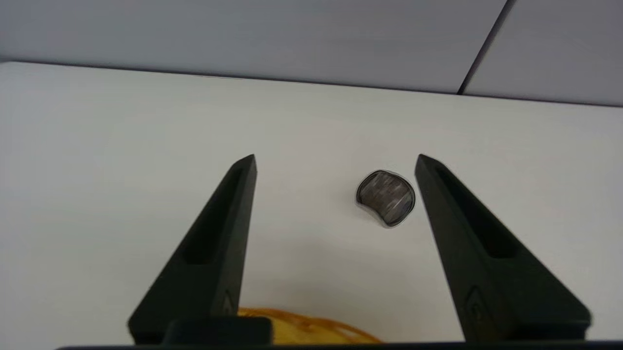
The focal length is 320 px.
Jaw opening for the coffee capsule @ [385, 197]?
Around 3.2 centimetres
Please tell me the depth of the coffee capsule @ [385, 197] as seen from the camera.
Around 17.6 centimetres
